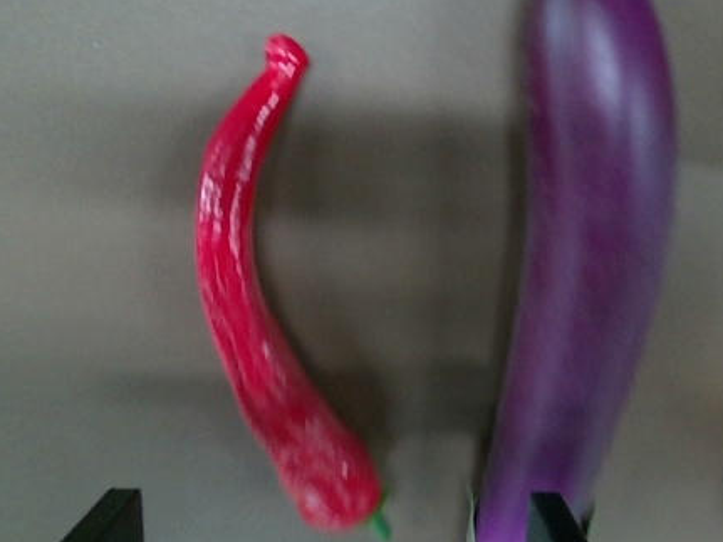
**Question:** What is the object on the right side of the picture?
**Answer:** It is a long purple eggplant.

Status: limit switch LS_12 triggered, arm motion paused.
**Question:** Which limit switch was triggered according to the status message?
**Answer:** LS_12

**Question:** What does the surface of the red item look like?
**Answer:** It is glossy and a bit wrinkled, with pale streaks of reflected light.

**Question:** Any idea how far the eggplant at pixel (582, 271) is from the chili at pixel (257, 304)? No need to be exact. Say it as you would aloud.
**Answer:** ten centimetres

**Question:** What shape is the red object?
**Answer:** It is long and slightly curved, narrowing toward its top end.

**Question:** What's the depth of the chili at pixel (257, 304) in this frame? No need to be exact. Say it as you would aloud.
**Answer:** twenty centimetres

